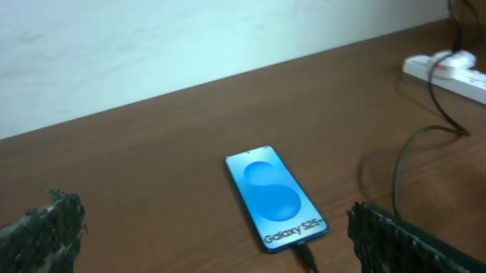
To move the power strip off the picture by the shortest route, should it be slid left or right?
Answer: right
Should a gripper that must stay clear of the power strip avoid moving left from the phone, as seen by the camera?
Answer: no
Which statement about distance from the camera is false: the power strip is nearer or the phone is nearer?
Answer: the power strip is nearer
